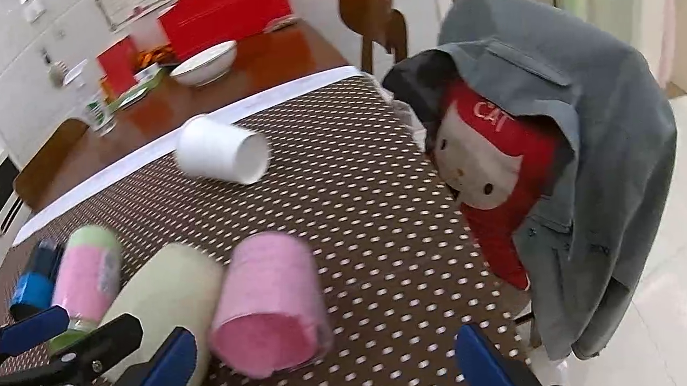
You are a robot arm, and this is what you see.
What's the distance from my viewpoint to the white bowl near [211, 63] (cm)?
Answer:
About 62.5 cm.
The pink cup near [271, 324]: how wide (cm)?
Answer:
About 6.1 cm.
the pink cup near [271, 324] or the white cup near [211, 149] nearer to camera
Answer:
The pink cup.
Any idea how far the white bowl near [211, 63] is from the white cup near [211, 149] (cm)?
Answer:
About 44.2 cm.
